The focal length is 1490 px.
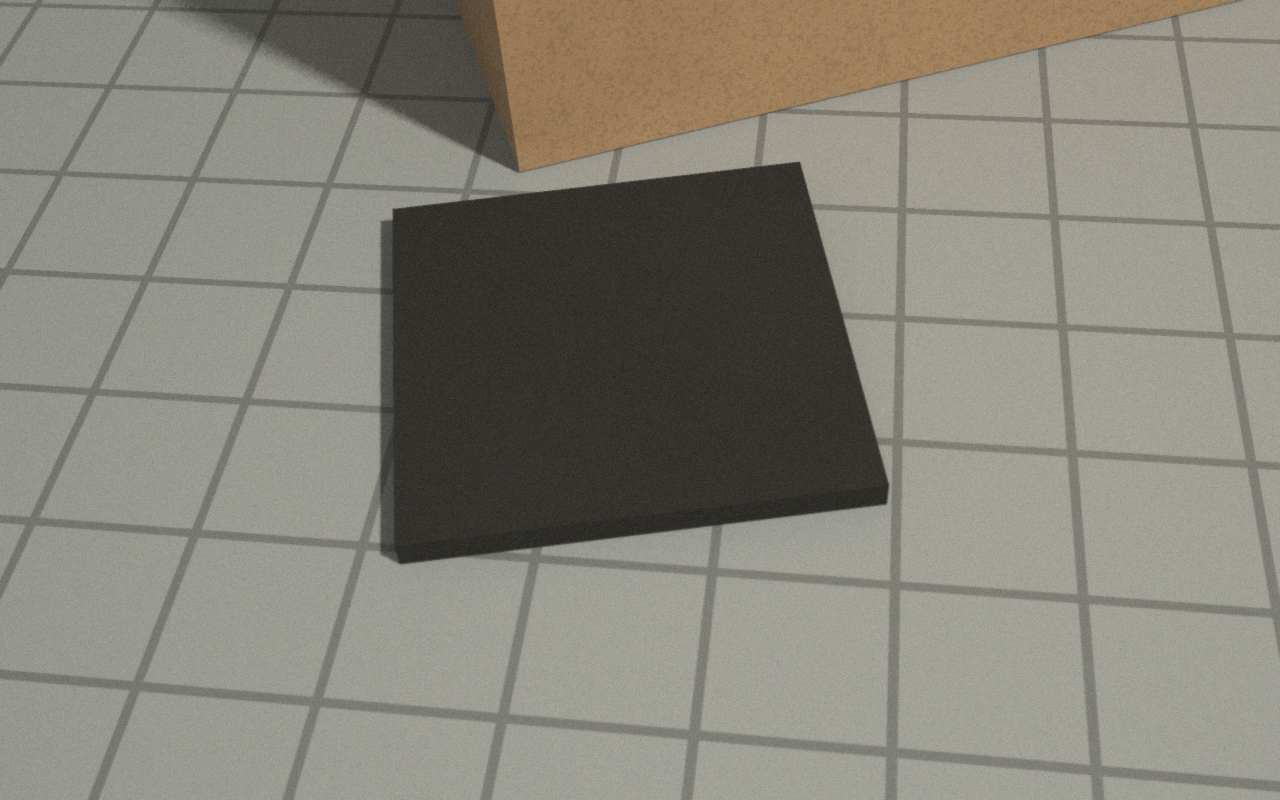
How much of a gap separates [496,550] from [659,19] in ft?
0.476

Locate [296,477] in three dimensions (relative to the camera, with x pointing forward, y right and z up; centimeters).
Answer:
(33.9, -7.8, -1.8)

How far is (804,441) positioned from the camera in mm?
329

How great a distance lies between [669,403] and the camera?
0.338 m

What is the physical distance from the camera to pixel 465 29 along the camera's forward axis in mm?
446

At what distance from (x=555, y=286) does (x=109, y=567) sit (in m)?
0.121

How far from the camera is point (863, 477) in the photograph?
32.1cm

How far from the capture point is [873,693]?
296mm

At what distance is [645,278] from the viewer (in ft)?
1.194

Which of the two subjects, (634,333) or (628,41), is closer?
(634,333)

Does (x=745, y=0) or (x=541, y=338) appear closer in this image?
(x=541, y=338)

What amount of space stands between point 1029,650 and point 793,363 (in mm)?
85

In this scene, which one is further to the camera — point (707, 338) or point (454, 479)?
point (707, 338)

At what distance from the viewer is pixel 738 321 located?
35.3 cm

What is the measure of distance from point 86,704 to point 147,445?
0.067 meters

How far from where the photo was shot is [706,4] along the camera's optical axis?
37.9cm

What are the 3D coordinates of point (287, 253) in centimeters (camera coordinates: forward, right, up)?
(38.7, -9.1, 3.8)

